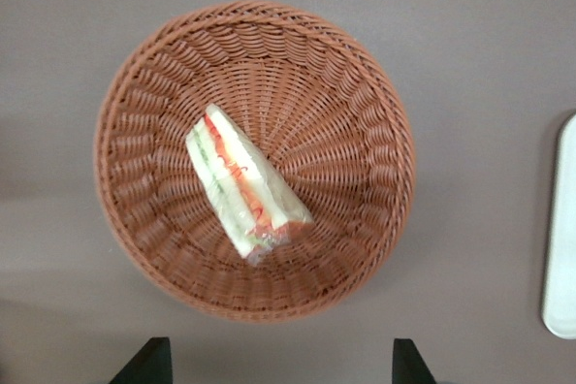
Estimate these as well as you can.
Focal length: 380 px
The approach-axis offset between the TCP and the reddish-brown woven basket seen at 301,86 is 22.2 cm.
